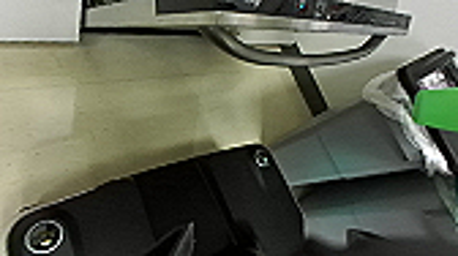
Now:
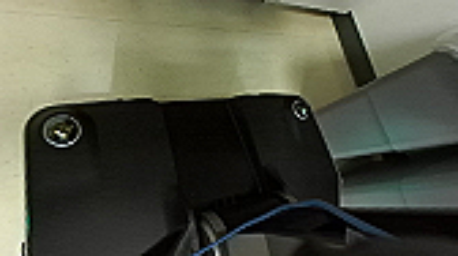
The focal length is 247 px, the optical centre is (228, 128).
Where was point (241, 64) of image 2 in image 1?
[203, 106]
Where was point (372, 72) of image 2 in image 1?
[320, 95]
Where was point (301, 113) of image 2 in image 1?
[263, 161]
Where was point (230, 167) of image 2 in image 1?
[206, 227]
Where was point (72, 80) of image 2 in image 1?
[37, 154]
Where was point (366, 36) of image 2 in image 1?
[312, 65]
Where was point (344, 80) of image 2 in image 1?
[298, 104]
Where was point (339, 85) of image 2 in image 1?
[294, 110]
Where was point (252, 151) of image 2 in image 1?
[224, 208]
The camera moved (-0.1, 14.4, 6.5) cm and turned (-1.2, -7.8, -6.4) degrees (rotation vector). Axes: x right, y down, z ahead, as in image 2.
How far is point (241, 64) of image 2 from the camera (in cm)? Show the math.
In image 1: (203, 106)
Lens distortion: small
With the camera's turn undone = (203, 106) rotated by (1.2, 7.8, 6.4) degrees = (240, 100)
Shift in y = 100 - 64 = 36 px
Pixels from centre = 100 - 128 = -28 px
Depth = (focal length · move down - pixels from centre · move ahead) / shift = (247 · 14.4 - (-28) · 6.5) / 36 = (3556.8 - (-182)) / 36 = 3738.8 / 36 = 103.9 cm
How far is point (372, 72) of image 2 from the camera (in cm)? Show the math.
In image 1: (320, 95)
Lens distortion: small
With the camera's turn undone = (320, 95) rotated by (1.2, 7.8, 6.4) degrees = (365, 101)
Shift in y = 101 - 72 = 29 px
Pixels from centre = 101 - 128 = -27 px
Depth = (focal length · move down - pixels from centre · move ahead) / shift = (247 · 14.4 - (-27) · 6.5) / 29 = (3556.8 - (-175.5)) / 29 = 3732.3 / 29 = 128.7 cm
